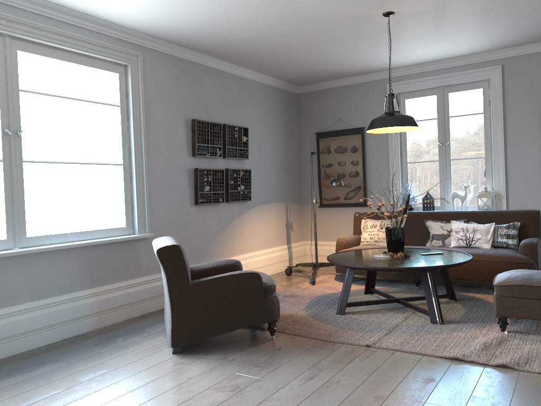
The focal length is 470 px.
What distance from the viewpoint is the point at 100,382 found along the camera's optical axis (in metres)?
2.90

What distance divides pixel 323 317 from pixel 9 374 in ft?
7.96

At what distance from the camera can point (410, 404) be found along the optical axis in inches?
95.8

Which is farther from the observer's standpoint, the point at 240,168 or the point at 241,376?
the point at 240,168

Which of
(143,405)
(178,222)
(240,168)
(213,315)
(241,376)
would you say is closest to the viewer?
(143,405)

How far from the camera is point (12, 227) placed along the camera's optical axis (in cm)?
360

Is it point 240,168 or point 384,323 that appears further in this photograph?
point 240,168

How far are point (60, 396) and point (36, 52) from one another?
266 centimetres

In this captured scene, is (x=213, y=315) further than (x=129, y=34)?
No

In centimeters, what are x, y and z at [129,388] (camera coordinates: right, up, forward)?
(-84, -112, 280)

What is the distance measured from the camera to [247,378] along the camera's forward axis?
2872 millimetres

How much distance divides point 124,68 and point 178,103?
28.0 inches

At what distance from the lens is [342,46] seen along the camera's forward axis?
5260 millimetres

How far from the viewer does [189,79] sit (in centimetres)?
525

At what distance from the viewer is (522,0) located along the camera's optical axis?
4.16m

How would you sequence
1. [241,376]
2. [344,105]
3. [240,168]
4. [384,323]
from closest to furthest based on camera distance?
[241,376] < [384,323] < [240,168] < [344,105]

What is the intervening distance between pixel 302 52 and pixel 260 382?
3.85m

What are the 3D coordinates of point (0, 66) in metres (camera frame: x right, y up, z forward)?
(-2.05, 1.01, 3.55)

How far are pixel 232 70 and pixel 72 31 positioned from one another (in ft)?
7.26

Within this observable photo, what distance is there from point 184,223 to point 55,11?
2.36 metres

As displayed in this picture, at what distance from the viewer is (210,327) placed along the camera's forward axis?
3.39 meters

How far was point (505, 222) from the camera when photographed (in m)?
5.19

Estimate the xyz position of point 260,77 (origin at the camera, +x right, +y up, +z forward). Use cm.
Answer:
(-13, 166, 638)
